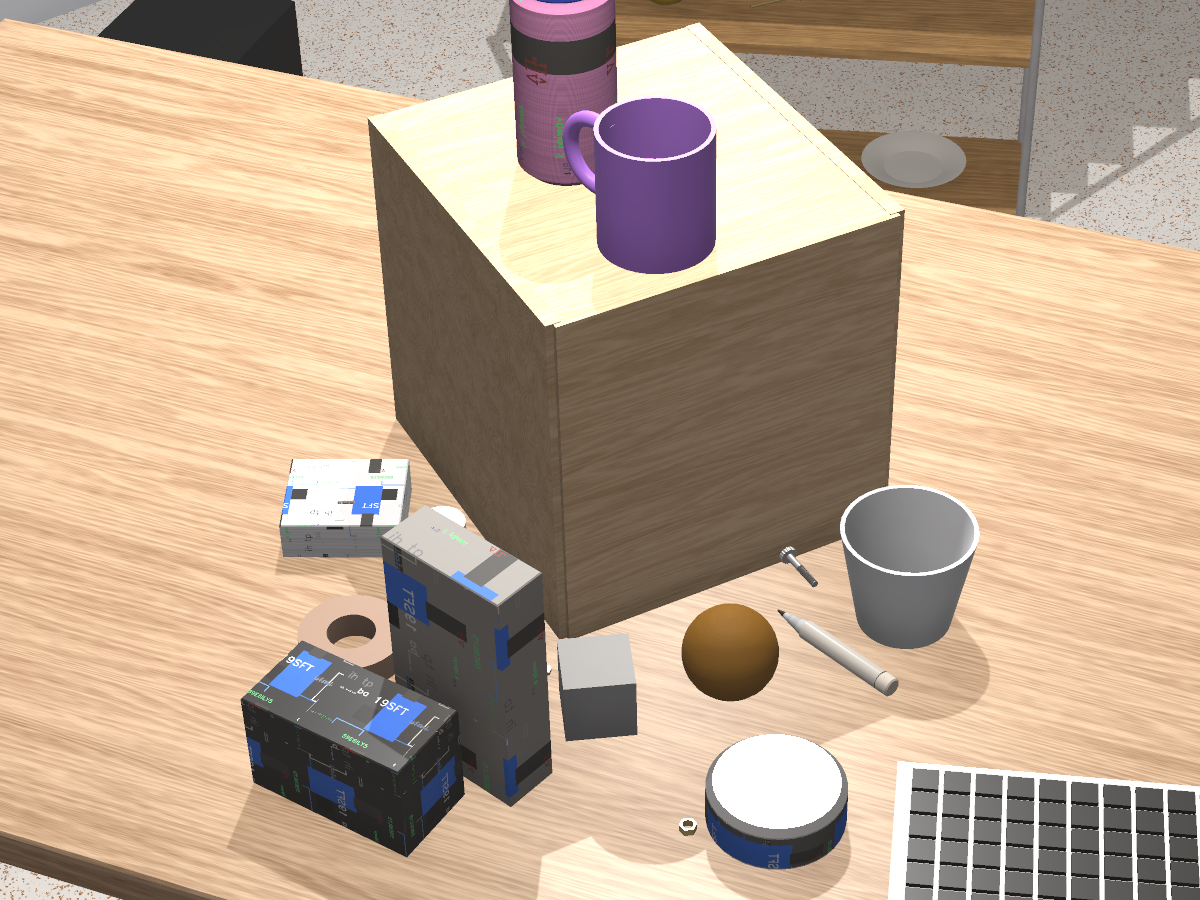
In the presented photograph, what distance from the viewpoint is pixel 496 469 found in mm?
1705

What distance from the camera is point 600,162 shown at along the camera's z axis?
1548 mm

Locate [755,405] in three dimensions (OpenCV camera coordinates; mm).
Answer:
(99, -28, 1653)

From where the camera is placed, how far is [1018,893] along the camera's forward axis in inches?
59.06

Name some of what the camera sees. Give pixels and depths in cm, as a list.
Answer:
- marker [843, 654]: 166.3 cm
- cube [597, 687]: 159.9 cm

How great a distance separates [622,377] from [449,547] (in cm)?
15.8

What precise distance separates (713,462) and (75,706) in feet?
1.430

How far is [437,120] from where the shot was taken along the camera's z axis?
1716mm

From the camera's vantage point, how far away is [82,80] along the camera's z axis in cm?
225.6

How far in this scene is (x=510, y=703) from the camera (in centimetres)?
153.2

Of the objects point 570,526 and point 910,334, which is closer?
point 570,526

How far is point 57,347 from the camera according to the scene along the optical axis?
6.421ft

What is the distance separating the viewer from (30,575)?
5.770 ft

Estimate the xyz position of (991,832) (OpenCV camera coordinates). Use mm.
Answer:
(231, 226, 1536)

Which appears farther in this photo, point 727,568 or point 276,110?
point 276,110

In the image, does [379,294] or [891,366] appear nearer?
[891,366]

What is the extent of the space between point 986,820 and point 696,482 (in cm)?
28.7

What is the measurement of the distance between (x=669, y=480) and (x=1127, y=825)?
0.355 m
